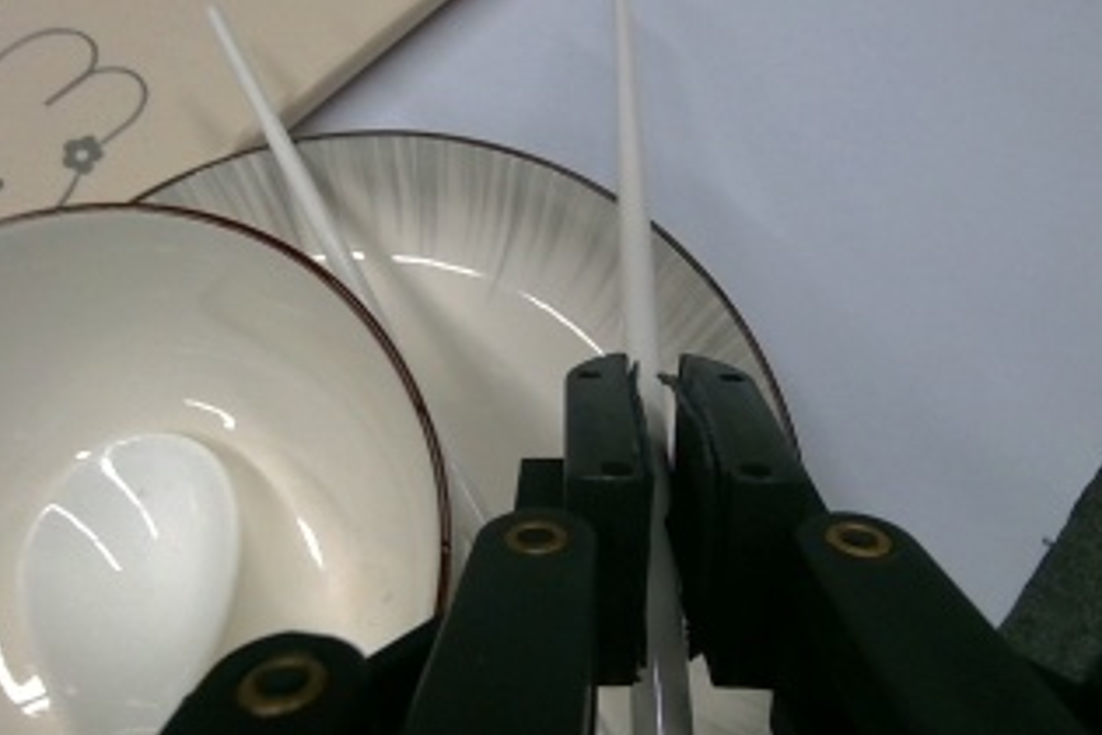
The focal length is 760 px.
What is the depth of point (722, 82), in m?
0.23
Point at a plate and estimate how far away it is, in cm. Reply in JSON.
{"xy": [481, 232], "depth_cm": 18.7}
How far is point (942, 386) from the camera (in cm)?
19.7
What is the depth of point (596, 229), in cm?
17.6
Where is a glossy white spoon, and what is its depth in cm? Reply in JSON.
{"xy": [131, 540], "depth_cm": 14.8}
